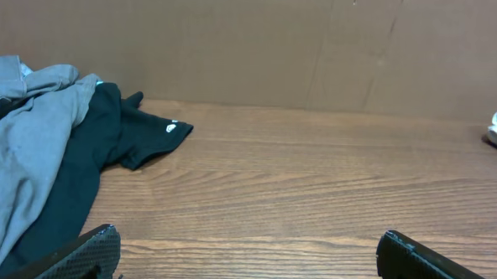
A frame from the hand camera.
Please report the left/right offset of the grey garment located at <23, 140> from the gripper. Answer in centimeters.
It comes to 27.5 cm to the left.

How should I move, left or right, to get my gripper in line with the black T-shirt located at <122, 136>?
Should be left.

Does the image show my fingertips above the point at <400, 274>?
Yes.

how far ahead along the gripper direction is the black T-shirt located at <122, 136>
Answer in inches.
About 12.6 in, forward only.

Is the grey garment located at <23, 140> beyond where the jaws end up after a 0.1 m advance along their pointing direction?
Yes.

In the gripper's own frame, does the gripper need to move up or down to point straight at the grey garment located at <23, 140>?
To aim directly at the grey garment located at <23, 140>, the end effector must shift, in its own frame, down.

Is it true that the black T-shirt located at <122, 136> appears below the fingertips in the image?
No.

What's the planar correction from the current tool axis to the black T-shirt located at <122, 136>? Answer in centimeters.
It's 20.4 cm to the left and 10.6 cm down.

